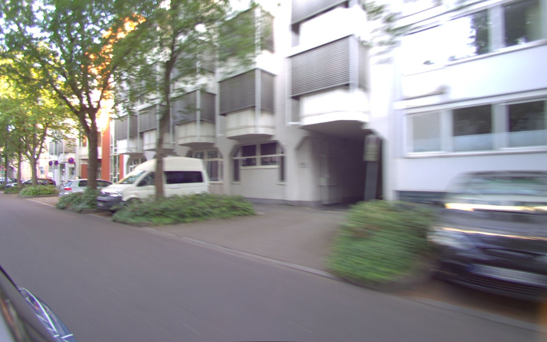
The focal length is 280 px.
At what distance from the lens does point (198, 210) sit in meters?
9.69

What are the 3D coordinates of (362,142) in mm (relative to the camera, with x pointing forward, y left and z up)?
(17089, -5625, 1606)

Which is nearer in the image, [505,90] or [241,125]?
[505,90]

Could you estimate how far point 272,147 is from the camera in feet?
47.2

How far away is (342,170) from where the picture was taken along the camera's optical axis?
15064 millimetres

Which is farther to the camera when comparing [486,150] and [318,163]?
[318,163]

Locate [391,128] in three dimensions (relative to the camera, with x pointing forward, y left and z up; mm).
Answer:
(10313, -4424, 1453)

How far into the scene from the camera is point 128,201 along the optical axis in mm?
10925

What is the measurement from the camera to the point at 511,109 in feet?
35.2

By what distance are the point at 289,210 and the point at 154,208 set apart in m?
5.37

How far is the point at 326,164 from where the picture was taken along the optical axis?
1353 cm

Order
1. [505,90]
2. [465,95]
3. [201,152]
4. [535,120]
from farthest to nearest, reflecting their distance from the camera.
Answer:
[201,152], [535,120], [465,95], [505,90]

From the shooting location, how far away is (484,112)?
11129mm

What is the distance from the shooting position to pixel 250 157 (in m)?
15.4

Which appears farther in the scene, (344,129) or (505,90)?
(344,129)

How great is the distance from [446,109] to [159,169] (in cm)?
985

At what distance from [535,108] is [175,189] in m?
14.6

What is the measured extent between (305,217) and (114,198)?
726cm

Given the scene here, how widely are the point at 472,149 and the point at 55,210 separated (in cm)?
1820

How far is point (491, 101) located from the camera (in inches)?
332

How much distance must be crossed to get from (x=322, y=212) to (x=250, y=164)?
761cm

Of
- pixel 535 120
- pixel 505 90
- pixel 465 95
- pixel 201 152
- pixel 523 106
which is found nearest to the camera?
pixel 505 90

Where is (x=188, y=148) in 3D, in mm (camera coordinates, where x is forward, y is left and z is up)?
(18958, 5391, 1392)
